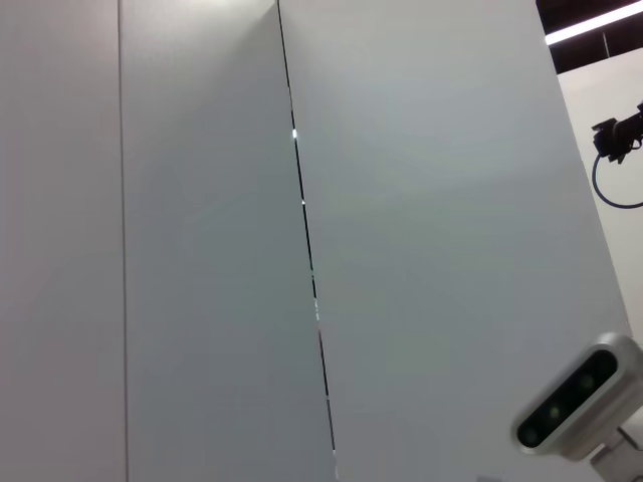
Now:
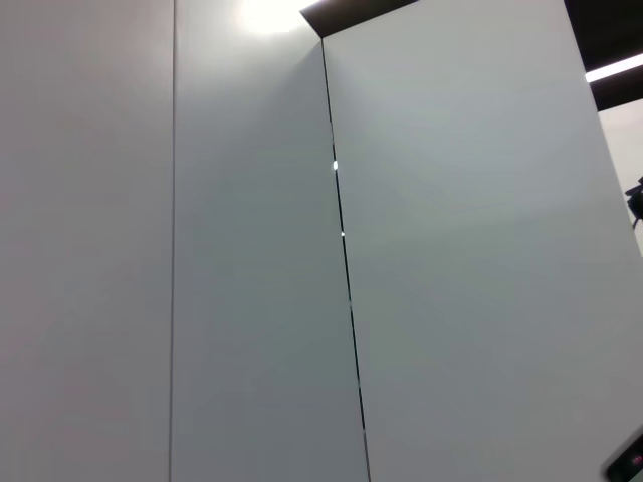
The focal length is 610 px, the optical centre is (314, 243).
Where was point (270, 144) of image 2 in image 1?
[226, 109]
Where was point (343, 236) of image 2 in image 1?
[303, 204]
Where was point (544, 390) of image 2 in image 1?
[503, 353]
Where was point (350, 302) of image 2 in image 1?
[311, 271]
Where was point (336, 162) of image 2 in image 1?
[295, 130]
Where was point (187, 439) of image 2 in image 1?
[143, 416]
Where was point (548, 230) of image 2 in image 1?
[507, 195]
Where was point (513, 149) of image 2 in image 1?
[474, 113]
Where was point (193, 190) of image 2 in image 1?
[143, 159]
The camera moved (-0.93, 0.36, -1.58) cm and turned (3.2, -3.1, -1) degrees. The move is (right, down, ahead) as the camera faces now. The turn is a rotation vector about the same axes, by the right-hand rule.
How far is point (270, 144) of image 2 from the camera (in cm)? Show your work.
Same point in image 1: (226, 109)
Lens distortion: small
Without the rotation = (226, 109) rotated by (-3.2, 3.1, 1) degrees = (262, 144)
Shift in x = 262 - 270 = -8 px, too small to triangulate
Depth by eye ~ 88.8 cm
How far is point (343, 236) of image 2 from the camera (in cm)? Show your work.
Same point in image 1: (303, 204)
Lens distortion: small
Without the rotation = (303, 204) rotated by (-3.2, 3.1, 1) degrees = (336, 238)
Shift in x = 336 - 343 = -7 px, too small to triangulate
Depth by eye ~ 103.5 cm
